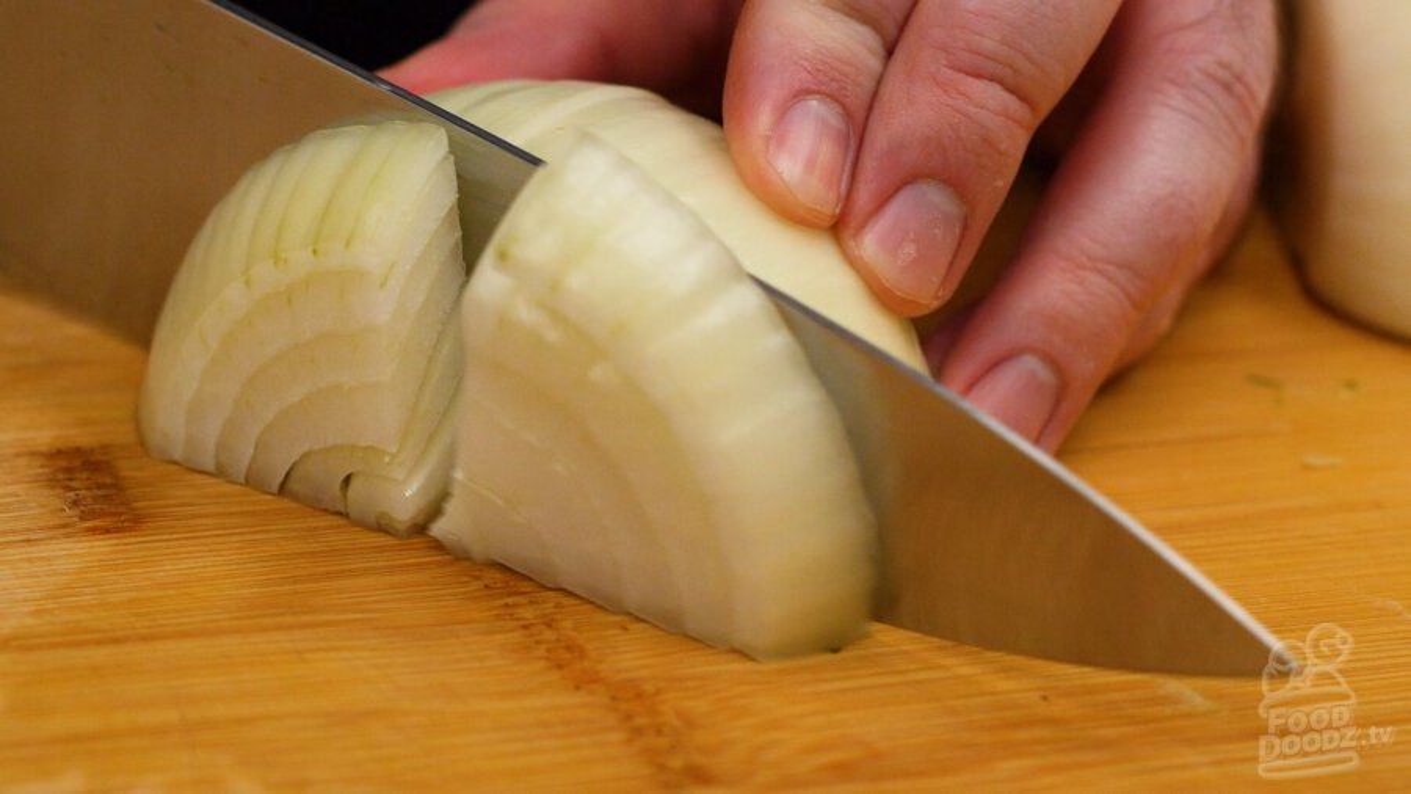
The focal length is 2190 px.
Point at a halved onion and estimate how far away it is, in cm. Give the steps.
Location: (535, 366)
Edge pixels: (190, 253), (855, 466)
Span in the image = √((855 − 190)² + (466 − 253)²) = 698 px
Physical span ≈ 8.2 cm
Depth = focal length × physical span ÷ span in the image = 2190 × 8.2 ÷ 698 = 25.7 cm
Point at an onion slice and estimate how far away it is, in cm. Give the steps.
Location: (652, 424)
Edge pixels: (511, 212), (803, 650)
Span in the image = √((803 − 511)² + (650 − 212)²) = 526 px
Physical span ≈ 5.9 cm
Depth = focal length × physical span ÷ span in the image = 2190 × 5.9 ÷ 526 = 24.6 cm
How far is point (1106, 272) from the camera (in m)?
0.293
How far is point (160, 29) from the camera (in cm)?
27.9
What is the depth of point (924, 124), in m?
0.269
